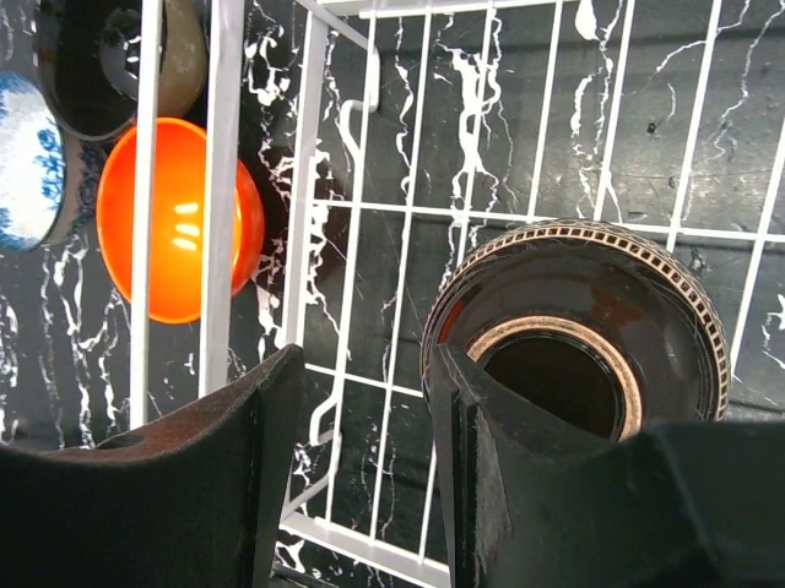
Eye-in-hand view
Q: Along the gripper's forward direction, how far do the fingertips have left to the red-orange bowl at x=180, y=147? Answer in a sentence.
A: Counting only the direction the gripper points, the red-orange bowl at x=180, y=147 is ahead of the jaw tips by 15.9 cm.
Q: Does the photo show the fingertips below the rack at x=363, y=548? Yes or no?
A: No.
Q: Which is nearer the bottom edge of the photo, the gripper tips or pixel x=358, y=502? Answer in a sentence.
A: Pixel x=358, y=502 is closer to the bottom edge than the gripper tips.
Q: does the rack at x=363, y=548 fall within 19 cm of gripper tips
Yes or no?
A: yes
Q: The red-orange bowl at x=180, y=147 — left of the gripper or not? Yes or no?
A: yes
